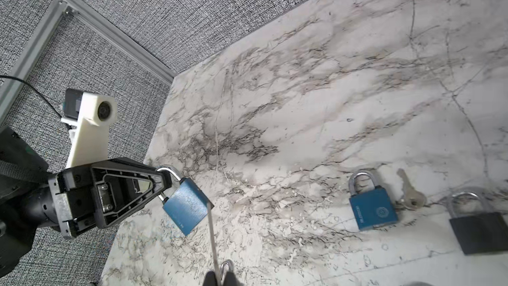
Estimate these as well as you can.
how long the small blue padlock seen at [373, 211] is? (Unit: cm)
6.2 centimeters
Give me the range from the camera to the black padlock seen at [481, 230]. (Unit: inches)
7.2 inches
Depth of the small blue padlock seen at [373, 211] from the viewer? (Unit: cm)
23.8 centimeters
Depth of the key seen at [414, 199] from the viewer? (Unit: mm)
227 millimeters
